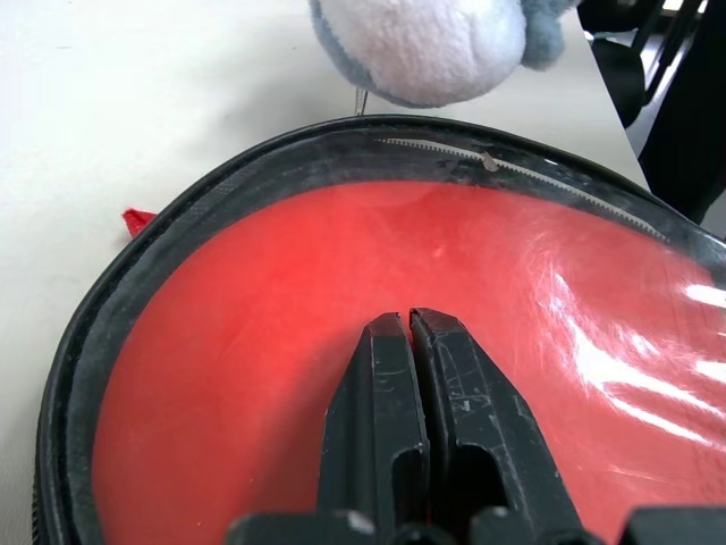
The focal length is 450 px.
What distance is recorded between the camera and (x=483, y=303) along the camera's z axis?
122 mm

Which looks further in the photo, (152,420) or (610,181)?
(610,181)

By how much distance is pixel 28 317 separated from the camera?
127 mm

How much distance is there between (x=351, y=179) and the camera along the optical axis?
0.145 meters

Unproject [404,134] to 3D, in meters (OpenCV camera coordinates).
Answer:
(0.013, -0.048, 0.153)

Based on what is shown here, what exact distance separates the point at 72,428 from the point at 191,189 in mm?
64

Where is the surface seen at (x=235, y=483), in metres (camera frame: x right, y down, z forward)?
(-0.026, 0.042, 0.089)

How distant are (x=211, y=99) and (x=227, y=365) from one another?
15.9 centimetres

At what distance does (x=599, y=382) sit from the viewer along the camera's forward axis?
0.112 meters

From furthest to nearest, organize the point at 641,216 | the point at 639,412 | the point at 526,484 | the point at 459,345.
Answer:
the point at 641,216 → the point at 639,412 → the point at 459,345 → the point at 526,484

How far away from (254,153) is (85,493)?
9.4cm

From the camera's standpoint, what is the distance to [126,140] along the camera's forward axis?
0.189m

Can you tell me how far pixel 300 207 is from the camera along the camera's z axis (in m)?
0.135

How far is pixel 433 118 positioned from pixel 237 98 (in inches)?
4.37

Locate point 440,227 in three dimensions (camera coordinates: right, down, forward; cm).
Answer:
(2.3, -1.4, 13.7)

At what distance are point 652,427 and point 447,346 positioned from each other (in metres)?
0.067

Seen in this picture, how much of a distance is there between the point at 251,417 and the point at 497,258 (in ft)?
0.266

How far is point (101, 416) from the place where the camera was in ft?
0.301

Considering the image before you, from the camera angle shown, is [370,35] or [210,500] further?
[370,35]

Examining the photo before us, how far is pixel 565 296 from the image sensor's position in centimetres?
12.8

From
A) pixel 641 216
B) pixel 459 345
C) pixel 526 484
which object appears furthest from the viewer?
pixel 641 216

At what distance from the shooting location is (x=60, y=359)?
0.305 feet

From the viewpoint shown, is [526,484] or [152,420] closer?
[526,484]
